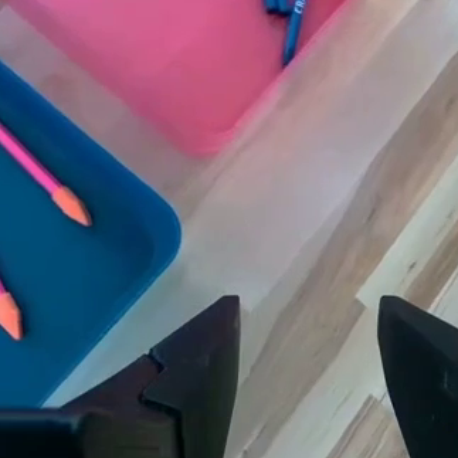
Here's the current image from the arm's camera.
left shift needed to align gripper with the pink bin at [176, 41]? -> yes
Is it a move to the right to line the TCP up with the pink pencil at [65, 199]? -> no
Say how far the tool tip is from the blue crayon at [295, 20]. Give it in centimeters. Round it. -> The blue crayon at [295, 20] lies roughly 24cm from the fingertips.
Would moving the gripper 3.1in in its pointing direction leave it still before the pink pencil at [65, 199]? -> yes
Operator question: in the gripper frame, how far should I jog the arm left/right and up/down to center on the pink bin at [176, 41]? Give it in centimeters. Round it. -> In the gripper frame, pointing the fingers straight at the pink bin at [176, 41] calls for a shift of 7cm left and 7cm up.
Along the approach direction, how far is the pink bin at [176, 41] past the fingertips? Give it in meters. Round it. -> Along the tool axis, the pink bin at [176, 41] sits beyond the tool tip by 0.20m.
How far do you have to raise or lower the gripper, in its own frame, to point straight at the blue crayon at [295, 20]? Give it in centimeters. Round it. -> For the arm to point straight at the blue crayon at [295, 20], its up/down shift in the tool frame is 9cm up.
